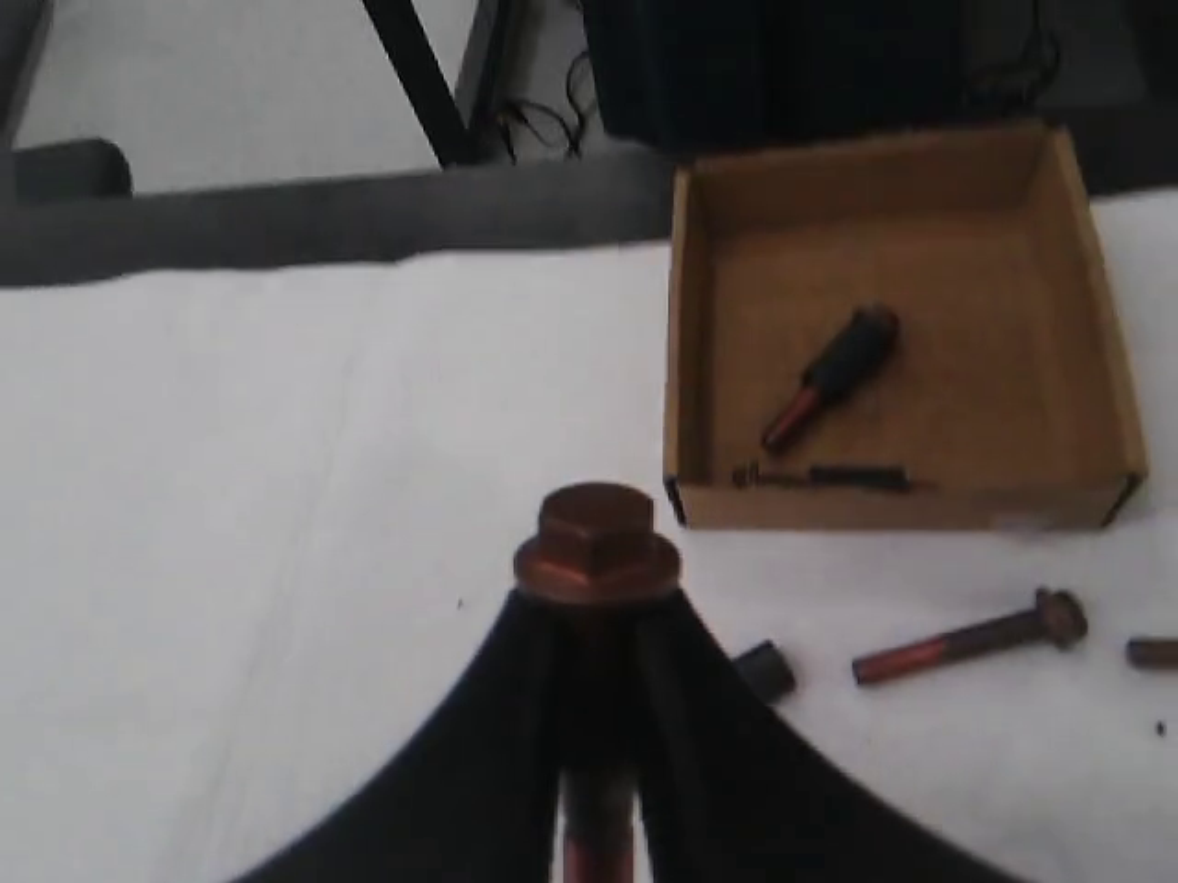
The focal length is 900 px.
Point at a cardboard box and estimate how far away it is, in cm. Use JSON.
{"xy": [884, 503], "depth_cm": 29.2}
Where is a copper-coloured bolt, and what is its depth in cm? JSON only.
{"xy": [593, 549], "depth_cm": 10.0}
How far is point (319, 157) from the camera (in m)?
1.57
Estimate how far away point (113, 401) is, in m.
0.42
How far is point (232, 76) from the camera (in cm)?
174.8
